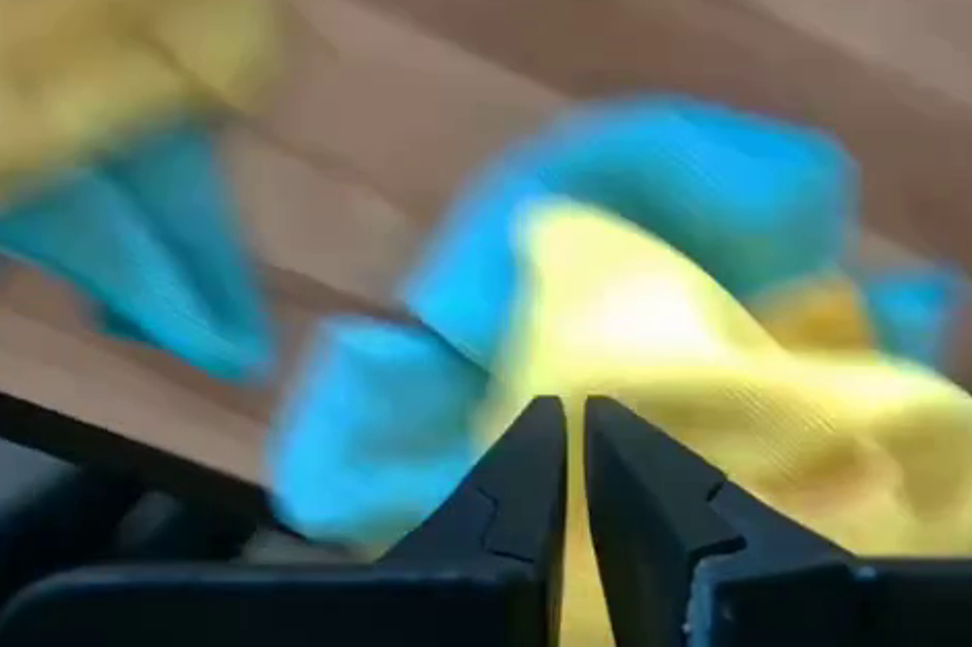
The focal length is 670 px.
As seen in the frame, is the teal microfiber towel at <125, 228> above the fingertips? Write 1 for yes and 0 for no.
1
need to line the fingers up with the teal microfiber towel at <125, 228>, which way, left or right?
left
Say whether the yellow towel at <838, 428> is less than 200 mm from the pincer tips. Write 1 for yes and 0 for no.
1
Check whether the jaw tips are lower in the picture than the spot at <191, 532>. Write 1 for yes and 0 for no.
0
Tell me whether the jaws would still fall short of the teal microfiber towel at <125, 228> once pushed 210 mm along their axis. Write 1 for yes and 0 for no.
0
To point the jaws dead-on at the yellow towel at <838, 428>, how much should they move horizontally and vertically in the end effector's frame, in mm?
63 right, 24 down
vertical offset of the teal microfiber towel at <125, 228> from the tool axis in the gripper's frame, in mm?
7 up
